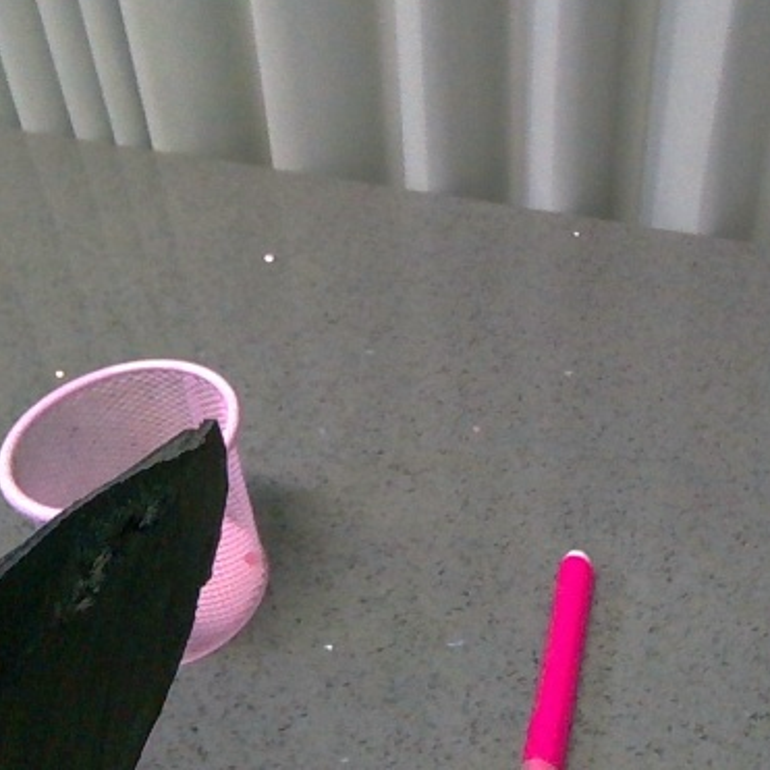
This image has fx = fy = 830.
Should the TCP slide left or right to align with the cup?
Left.
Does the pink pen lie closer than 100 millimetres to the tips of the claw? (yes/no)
No.
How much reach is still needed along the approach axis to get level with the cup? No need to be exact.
Roughly 207 millimetres.
